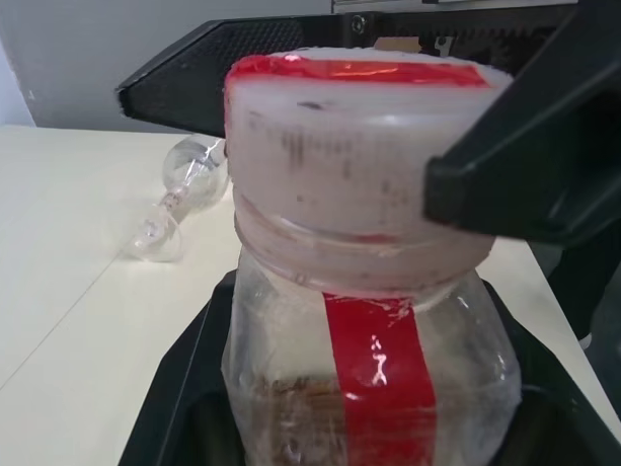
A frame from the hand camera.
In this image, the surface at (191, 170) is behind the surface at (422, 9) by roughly 0.321m.
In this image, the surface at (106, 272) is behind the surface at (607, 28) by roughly 0.313m.
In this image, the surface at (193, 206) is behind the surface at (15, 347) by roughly 0.127m.
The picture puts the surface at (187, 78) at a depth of 0.088m.
